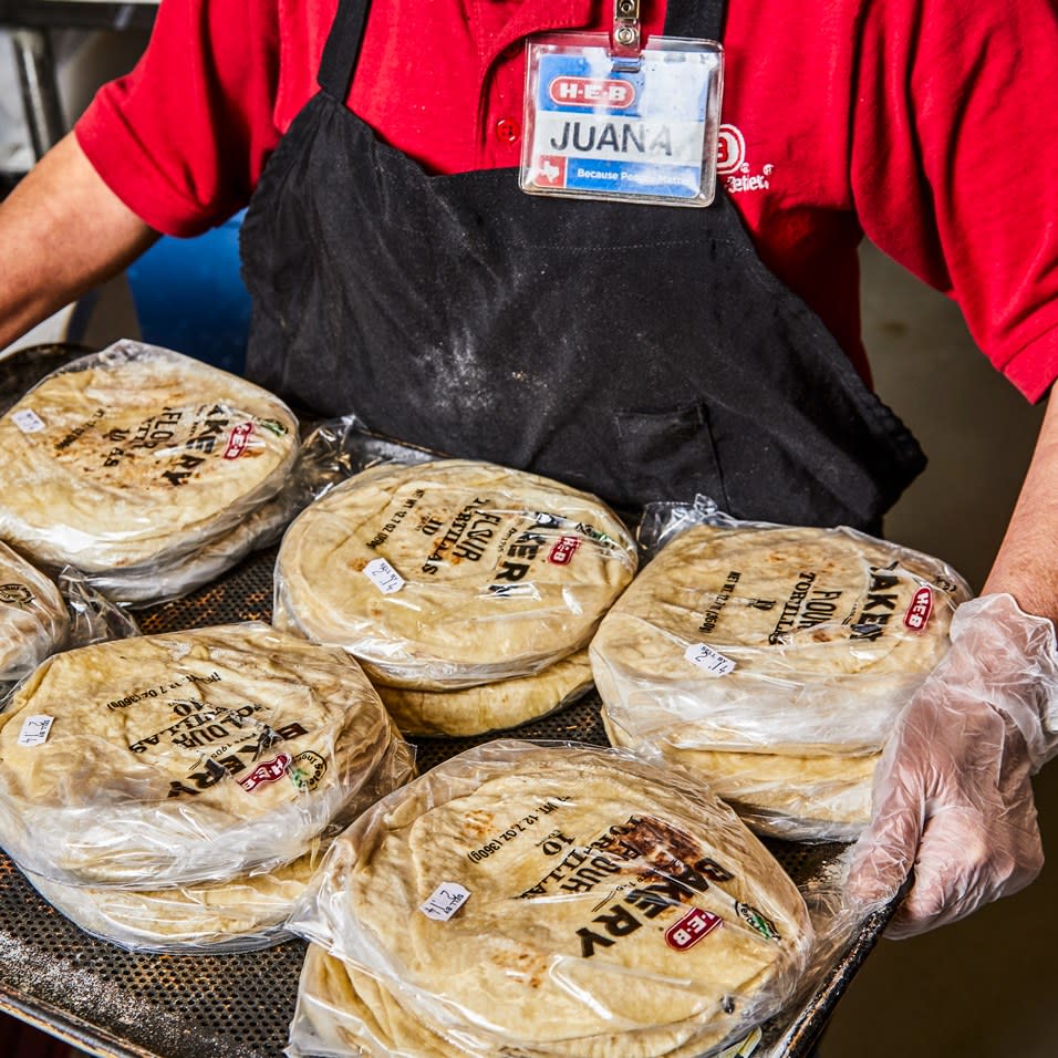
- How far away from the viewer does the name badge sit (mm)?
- Close to 923 millimeters.
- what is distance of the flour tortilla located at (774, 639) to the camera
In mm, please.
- Roughly 861 millimeters.
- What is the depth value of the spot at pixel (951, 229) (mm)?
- The spot at pixel (951, 229) sits about 930 millimeters away.
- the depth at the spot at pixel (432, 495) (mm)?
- It's 974 millimeters away.
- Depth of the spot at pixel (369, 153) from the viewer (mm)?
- 992 millimeters from the camera.
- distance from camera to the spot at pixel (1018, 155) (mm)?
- The depth is 892 millimeters.
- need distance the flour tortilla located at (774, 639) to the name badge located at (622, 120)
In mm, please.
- The distance is about 264 millimeters.
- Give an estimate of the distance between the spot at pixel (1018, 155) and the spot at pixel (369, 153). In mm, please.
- My estimate is 329 millimeters.
